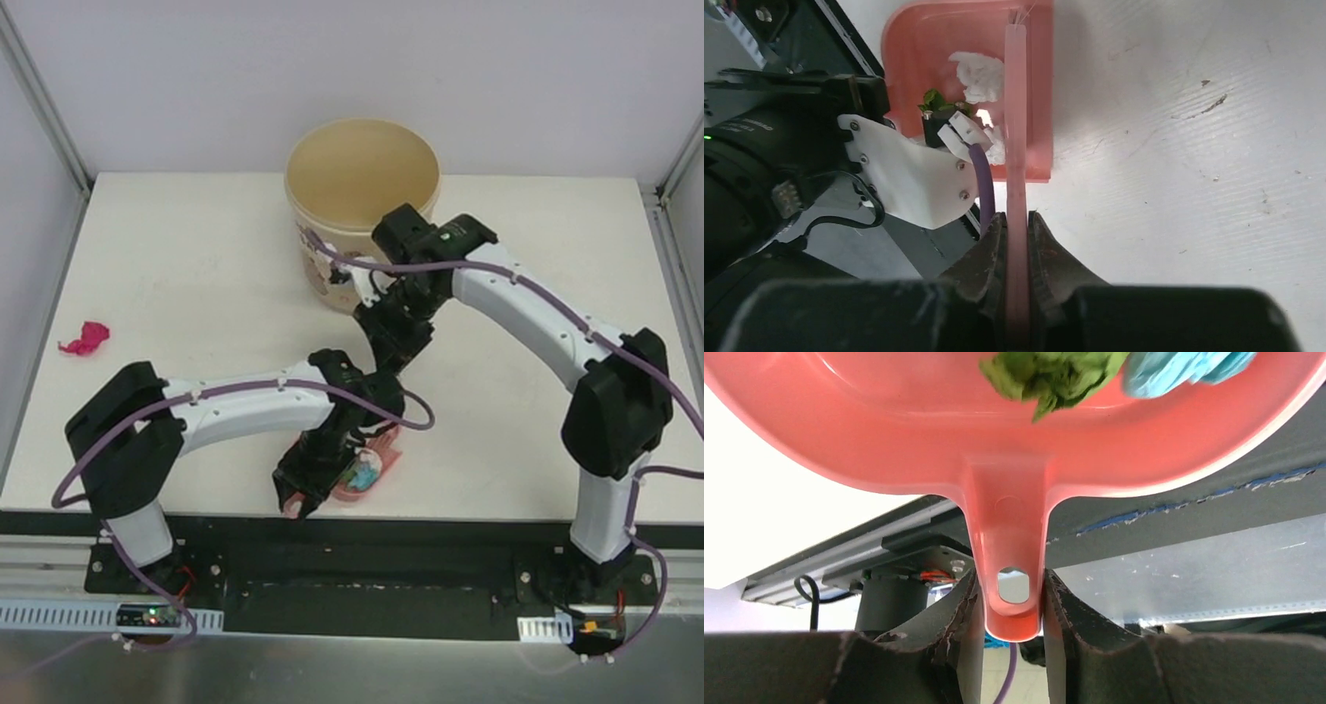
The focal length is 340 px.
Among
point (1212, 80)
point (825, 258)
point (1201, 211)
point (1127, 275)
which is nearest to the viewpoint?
point (1212, 80)

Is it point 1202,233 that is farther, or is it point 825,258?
point 825,258

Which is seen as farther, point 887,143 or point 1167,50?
point 1167,50

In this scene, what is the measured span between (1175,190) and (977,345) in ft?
0.810

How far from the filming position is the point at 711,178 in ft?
0.450

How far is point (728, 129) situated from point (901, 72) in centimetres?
13.3

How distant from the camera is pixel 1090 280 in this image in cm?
7.7

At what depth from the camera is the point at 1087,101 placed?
253mm

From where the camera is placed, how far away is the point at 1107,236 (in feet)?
1.003

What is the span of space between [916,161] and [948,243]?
9.85 inches

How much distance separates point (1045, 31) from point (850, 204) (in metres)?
0.173

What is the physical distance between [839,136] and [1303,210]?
0.303 meters

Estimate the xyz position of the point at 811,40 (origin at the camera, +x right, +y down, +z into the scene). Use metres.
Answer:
(-0.204, -0.136, 0.339)

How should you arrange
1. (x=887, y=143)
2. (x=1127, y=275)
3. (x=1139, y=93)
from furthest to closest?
(x=1127, y=275), (x=1139, y=93), (x=887, y=143)

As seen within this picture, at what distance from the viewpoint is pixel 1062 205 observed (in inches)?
12.18

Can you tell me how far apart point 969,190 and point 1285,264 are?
0.245 meters

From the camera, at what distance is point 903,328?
0.031 metres

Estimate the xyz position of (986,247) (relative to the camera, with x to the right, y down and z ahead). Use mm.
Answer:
(-9, 21, 101)

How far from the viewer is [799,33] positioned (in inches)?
13.45

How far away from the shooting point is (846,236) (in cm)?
49.7

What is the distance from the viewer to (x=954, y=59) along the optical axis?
0.270 meters

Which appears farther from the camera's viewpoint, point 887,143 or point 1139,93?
point 1139,93

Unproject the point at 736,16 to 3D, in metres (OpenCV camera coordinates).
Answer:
(-0.298, -0.171, 0.364)
